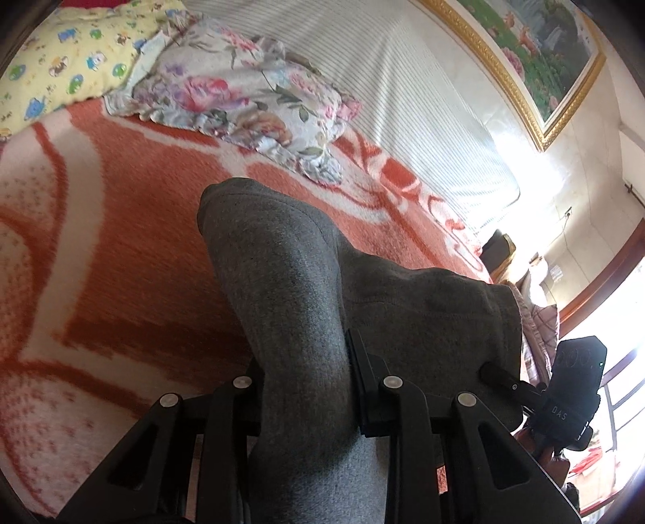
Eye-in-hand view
Which of the orange-and-white blanket near (x=121, y=250) or the grey pants near (x=306, y=290) is the shorter distance from the camera?
grey pants
Can you tell how far the floral pillow near (x=242, y=101) is from the camera (centimeters)? No need to be exact. Just the number.
31
Please tell me the depth of point (x=207, y=89) as seen from the camera. (in centimeters) No need to be exact. Just the number.
28
What's nearer the camera in this picture, point (x=472, y=113) or point (x=211, y=375)?
point (x=211, y=375)
